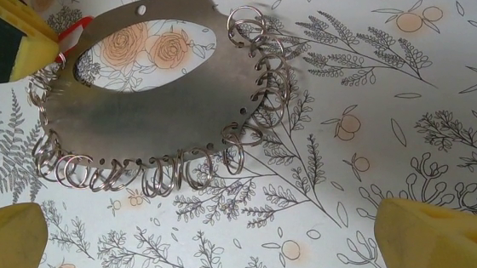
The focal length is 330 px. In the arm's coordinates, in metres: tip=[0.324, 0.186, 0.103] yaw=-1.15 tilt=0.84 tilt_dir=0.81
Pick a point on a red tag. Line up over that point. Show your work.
Red tag: at (69, 38)
Where the gripper would land: (277, 207)
Error right in the picture ≈ -0.153 m
Error up in the picture ≈ 0.128 m
Picture right, in the arm's axes = (cos(yaw), sin(yaw)) = (cos(-1.15), sin(-1.15)) = (0.408, -0.913)
Picture up, in the arm's axes = (-sin(yaw), cos(yaw)) = (0.913, 0.408)
Move = error right * picture right + error up * picture up = -0.153 * (0.408, -0.913) + 0.128 * (0.913, 0.408) = (0.054, 0.192) m
New position = tip + move = (0.324, 0.186) + (0.054, 0.192) = (0.378, 0.378) m
Distance to move = sqrt(0.054^2 + 0.192^2) = 0.199 m
Lined up before the move (within 0.02 m)? 0.199 >= 0.02, so no
